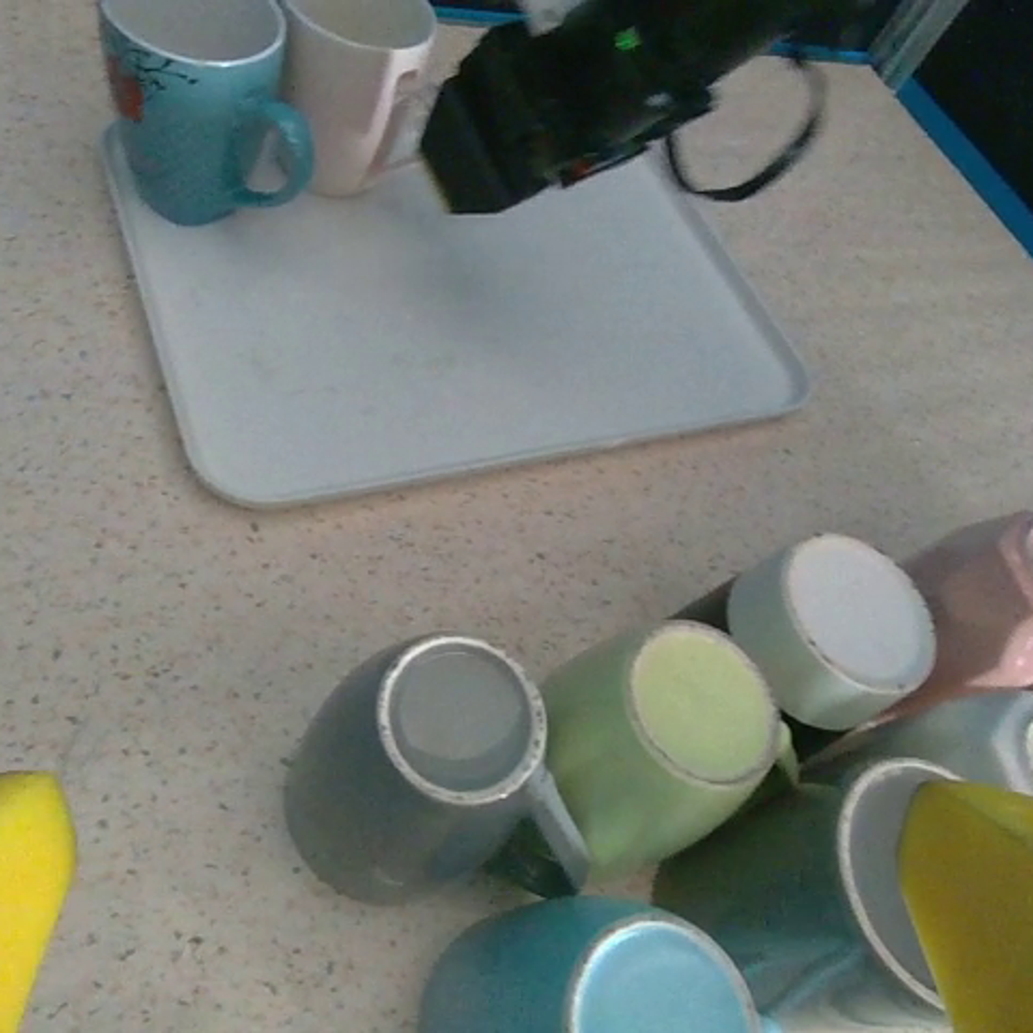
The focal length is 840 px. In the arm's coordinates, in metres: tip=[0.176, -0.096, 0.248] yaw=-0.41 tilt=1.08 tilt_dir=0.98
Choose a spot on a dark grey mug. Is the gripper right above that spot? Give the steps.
Dark grey mug: at (416, 773)
Spot straight below the gripper: (264, 978)
Gap right in the picture ~ 0.025 m
Gap up in the picture ~ 0.045 m
Picture right, in the arm's axes = (cos(yaw), sin(yaw)) = (cos(-0.41), sin(-0.41)) = (0.917, -0.399)
Picture up, in the arm's axes = (-sin(yaw), cos(yaw)) = (0.399, 0.917)
Move = gap right * picture right + gap up * picture up = 0.025 * (0.917, -0.399) + 0.045 * (0.399, 0.917) = (0.041, 0.031) m
Goal = tip + move = (0.176, -0.096) + (0.041, 0.031) = (0.217, -0.065) m
Distance to move = sqrt(0.041**2 + 0.031**2) = 0.051 m
Lined up (within 0.02 m)? 0.051 >= 0.02, so no
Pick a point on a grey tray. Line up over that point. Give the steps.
Grey tray: at (373, 343)
Spot straight below the gripper: (264, 978)
Gap right in the picture ~ 0.015 m
Gap up in the picture ~ 0.297 m
Picture right, in the arm's axes = (cos(yaw), sin(yaw)) = (cos(-0.41), sin(-0.41)) = (0.917, -0.399)
Picture up, in the arm's axes = (-sin(yaw), cos(yaw)) = (0.399, 0.917)
Move = gap right * picture right + gap up * picture up = 0.015 * (0.917, -0.399) + 0.297 * (0.399, 0.917) = (0.132, 0.266) m
Goal = tip + move = (0.176, -0.096) + (0.132, 0.266) = (0.308, 0.170) m
Distance to move = sqrt(0.132**2 + 0.266**2) = 0.297 m
Lined up already (within 0.02 m)? 0.297 >= 0.02, so no
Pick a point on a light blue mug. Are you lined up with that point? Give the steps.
Light blue mug: at (196, 65)
Spot straight below the gripper: (264, 978)
Gap right in the picture ~ -0.087 m
Gap up in the picture ~ 0.334 m
Picture right, in the arm's axes = (cos(yaw), sin(yaw)) = (cos(-0.41), sin(-0.41)) = (0.917, -0.399)
Picture up, in the arm's axes = (-sin(yaw), cos(yaw)) = (0.399, 0.917)
Move = gap right * picture right + gap up * picture up = -0.087 * (0.917, -0.399) + 0.334 * (0.399, 0.917) = (0.053, 0.341) m
Goal = tip + move = (0.176, -0.096) + (0.053, 0.341) = (0.229, 0.245) m
Distance to move = sqrt(0.053**2 + 0.341**2) = 0.345 m
Lined up (within 0.02 m)? 0.345 >= 0.02, so no
